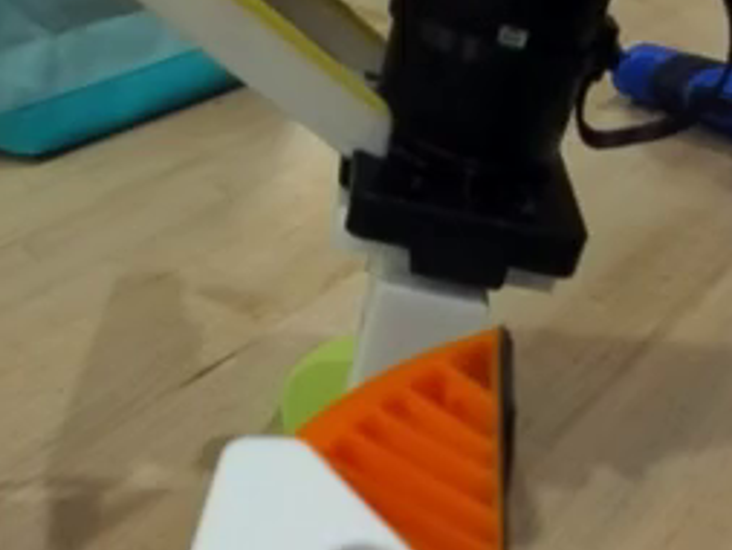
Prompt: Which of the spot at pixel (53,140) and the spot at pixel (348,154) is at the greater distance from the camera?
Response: spot at pixel (53,140)

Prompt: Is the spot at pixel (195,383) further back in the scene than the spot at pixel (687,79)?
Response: no

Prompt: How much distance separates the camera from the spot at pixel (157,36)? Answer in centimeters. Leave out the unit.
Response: 61.3

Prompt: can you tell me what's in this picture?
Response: a blurry close-up of a wooden surface with an orange ribbed gripper finger and a white part up front, a black and white mechanism behind them, and green, teal and blue things partly in view.

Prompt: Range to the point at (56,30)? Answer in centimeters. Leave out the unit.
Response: 57.5

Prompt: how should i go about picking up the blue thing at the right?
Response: gently, keeping clear of the black cable

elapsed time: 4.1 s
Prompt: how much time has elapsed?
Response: 4.1 s have elapsed.

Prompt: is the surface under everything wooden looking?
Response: yes, it looks like light wood.

